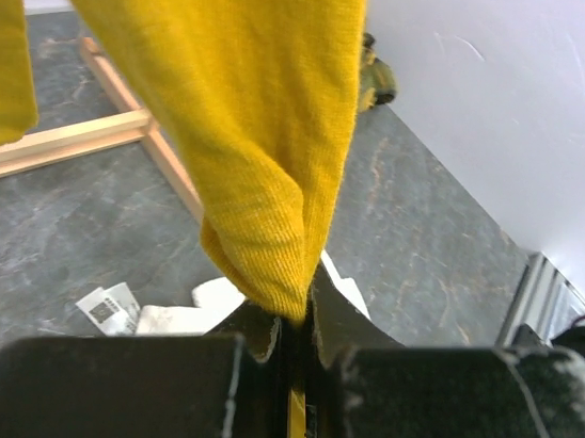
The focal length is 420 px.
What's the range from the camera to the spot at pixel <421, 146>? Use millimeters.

Maybe 774 mm.

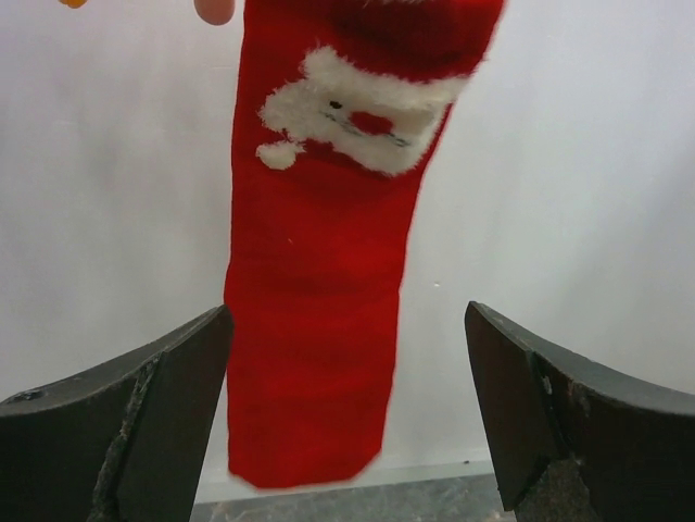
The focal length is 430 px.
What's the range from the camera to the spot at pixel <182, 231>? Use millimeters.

Maybe 301 mm.

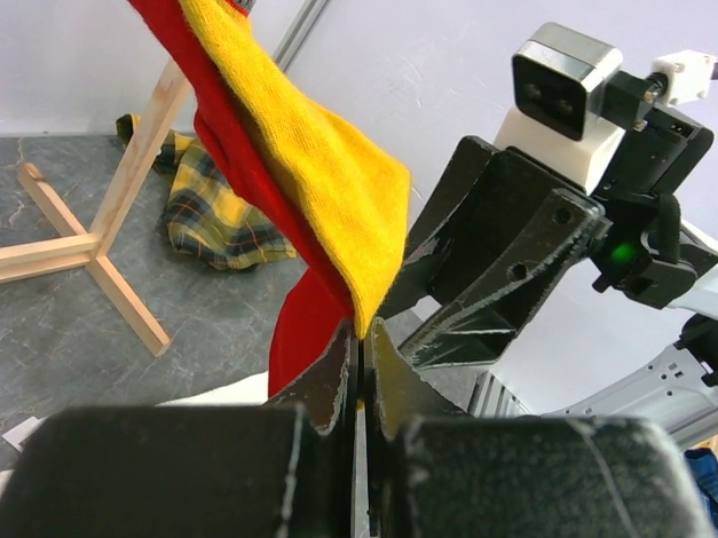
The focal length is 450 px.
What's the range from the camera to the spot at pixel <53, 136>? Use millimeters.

Maybe 599 mm.

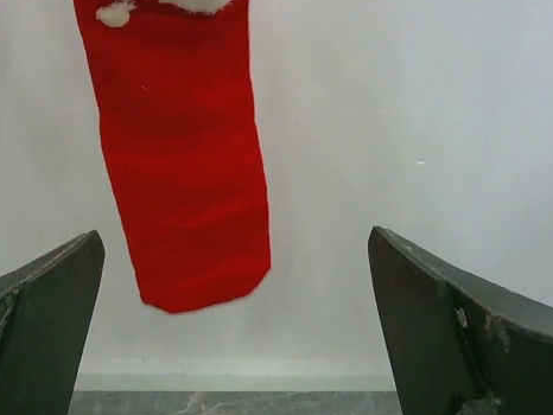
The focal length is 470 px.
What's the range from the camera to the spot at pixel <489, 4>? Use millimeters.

Maybe 291 mm.

